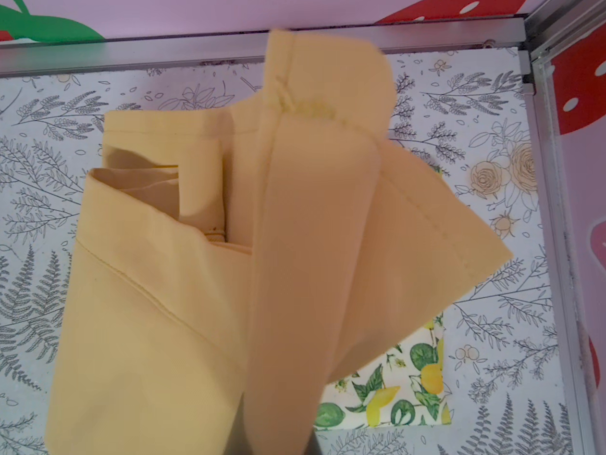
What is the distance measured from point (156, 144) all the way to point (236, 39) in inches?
5.87

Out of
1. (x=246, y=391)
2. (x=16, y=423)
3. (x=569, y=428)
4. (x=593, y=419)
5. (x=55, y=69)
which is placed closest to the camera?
(x=246, y=391)

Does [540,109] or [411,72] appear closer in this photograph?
[411,72]

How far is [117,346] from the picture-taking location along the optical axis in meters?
0.142

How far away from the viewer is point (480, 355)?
279 mm

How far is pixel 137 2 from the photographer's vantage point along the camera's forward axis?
241 millimetres

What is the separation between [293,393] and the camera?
0.074 metres

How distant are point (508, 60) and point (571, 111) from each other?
0.088 m

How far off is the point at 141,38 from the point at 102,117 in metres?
0.081

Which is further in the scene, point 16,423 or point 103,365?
point 16,423

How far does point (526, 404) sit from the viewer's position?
11.08 inches

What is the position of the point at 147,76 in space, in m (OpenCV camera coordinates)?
(-0.130, -0.118, 0.258)

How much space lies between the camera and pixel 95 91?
0.826 feet

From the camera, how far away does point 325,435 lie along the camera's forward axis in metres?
0.258

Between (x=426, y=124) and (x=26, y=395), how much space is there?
1.244 ft

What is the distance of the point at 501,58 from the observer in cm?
30.1

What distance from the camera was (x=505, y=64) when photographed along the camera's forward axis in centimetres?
30.1

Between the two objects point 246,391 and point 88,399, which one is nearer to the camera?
point 246,391

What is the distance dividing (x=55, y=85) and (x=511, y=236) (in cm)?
39.6

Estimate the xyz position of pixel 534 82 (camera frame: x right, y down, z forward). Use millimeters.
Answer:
(217, -128, 330)

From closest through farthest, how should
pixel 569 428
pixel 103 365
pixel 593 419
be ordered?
pixel 103 365 < pixel 569 428 < pixel 593 419

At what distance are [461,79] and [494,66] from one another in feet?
0.106

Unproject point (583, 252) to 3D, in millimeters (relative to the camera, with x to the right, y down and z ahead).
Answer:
(262, 22, 334)
